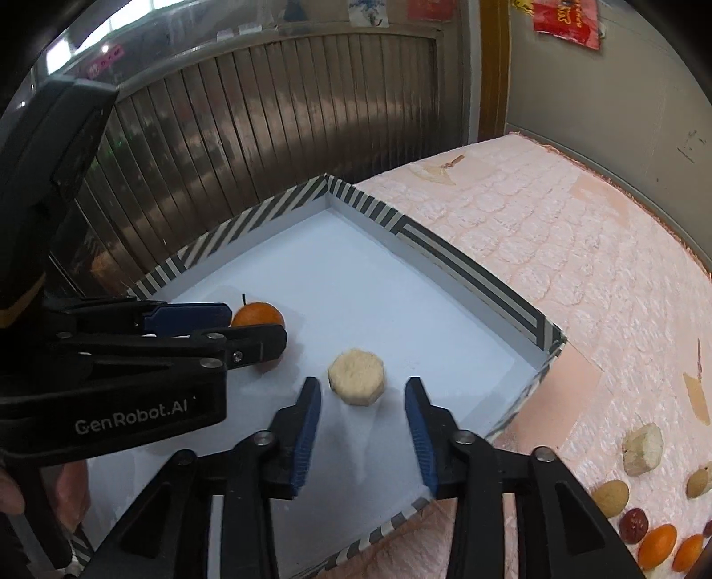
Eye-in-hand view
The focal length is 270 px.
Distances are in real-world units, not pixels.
Give me the direct distance from the spot at pixel (x=426, y=88) to the spot at pixel (x=566, y=371). A rough figure will do. Answer: It comes to 53 centimetres.
does the spot at pixel (x=317, y=174) exceed 58 centimetres in distance from the camera Answer: No.
How far from the camera would you say the spot at pixel (x=330, y=120) is? A rough figure will do. Answer: 34 centimetres or so.
please estimate depth for the spot at pixel (x=566, y=371)
A rough figure will do. Answer: Close to 13 centimetres.
